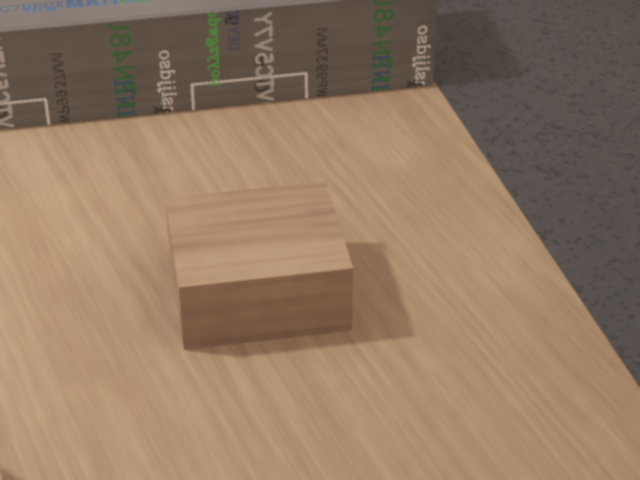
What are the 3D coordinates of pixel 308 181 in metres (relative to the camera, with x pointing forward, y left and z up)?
(0.449, 0.004, 0.018)

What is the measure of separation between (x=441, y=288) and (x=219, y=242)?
6.6 cm

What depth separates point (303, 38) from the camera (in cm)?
47.3

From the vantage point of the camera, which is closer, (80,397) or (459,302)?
(80,397)

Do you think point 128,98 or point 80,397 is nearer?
point 80,397

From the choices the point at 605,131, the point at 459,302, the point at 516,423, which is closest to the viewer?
the point at 516,423

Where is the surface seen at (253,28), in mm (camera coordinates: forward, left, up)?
(467, 22, 69)

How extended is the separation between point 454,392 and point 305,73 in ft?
0.493

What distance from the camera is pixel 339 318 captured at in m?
0.389

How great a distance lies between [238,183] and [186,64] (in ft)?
0.162

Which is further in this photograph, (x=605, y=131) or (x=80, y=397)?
(x=605, y=131)

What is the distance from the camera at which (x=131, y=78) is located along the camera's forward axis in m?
0.470

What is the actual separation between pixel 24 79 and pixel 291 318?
0.452 feet

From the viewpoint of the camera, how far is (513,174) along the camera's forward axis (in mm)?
452

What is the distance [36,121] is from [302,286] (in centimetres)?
13.9

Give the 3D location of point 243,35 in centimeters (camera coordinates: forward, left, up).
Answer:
(46.8, 2.5, 6.7)

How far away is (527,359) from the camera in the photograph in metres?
0.383

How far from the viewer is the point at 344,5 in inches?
18.44

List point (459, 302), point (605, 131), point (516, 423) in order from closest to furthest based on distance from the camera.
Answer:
point (516, 423)
point (459, 302)
point (605, 131)

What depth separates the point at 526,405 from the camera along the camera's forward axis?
0.368 metres

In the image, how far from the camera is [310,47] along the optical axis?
476 millimetres

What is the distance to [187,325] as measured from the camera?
381mm
